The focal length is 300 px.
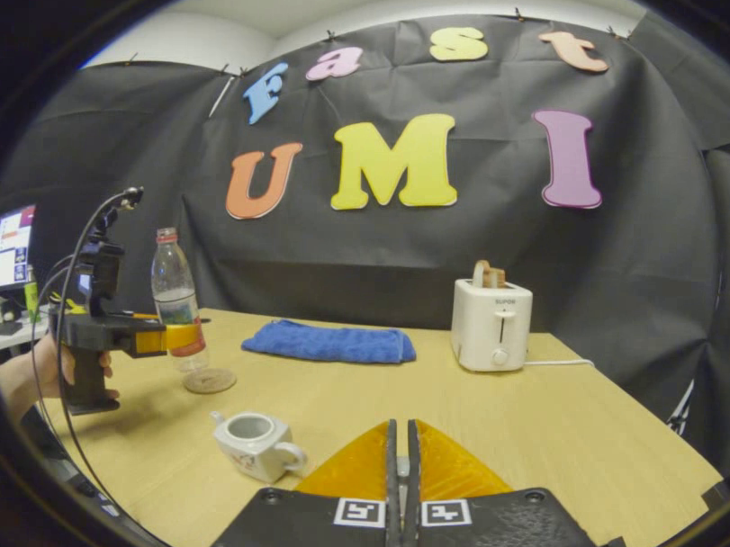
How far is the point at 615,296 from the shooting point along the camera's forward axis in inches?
22.33

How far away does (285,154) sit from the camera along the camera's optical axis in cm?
102.2

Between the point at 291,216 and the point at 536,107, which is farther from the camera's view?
the point at 291,216

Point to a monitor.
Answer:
(4, 248)

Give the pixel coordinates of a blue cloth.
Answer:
(330, 343)

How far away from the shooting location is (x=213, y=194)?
1.205 metres

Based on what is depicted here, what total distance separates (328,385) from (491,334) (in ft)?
0.962

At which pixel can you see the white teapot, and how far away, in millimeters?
(251,443), 195 millimeters

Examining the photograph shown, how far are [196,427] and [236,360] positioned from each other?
0.261 metres

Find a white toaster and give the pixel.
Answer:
(492,324)

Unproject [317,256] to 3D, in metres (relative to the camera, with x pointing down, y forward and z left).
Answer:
(-0.063, 0.926, 0.150)

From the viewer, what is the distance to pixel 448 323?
0.769 metres

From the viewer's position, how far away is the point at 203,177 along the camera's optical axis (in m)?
1.255

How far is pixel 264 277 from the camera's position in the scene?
3.406 feet

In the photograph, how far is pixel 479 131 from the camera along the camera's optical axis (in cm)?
68.8

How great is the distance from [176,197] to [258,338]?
3.867 feet

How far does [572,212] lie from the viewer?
0.595 m

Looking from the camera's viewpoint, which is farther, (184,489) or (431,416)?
(431,416)

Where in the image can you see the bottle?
(175, 281)

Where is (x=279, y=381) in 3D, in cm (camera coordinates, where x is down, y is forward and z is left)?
(19.7, 45.1, 14.8)

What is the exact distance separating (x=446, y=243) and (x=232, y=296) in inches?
34.23

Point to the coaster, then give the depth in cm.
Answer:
[210, 380], 41.9 cm

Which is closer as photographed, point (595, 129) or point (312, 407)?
point (312, 407)
